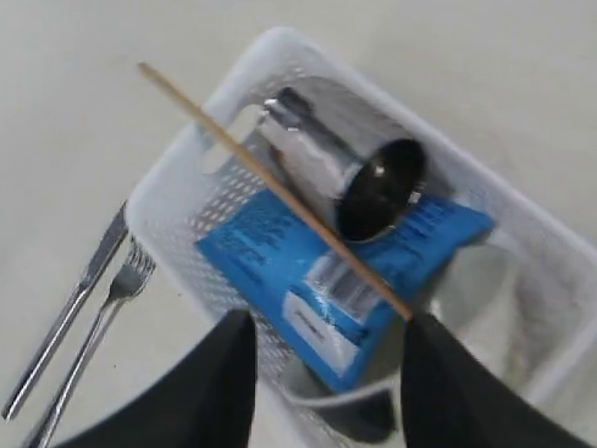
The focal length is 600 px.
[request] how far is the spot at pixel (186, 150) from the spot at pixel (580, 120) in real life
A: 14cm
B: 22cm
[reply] B
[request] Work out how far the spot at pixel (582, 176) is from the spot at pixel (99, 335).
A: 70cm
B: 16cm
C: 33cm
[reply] C
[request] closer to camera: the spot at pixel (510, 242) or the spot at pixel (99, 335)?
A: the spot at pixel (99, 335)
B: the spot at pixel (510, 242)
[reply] B
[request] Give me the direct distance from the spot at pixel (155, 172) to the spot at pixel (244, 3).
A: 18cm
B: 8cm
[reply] A
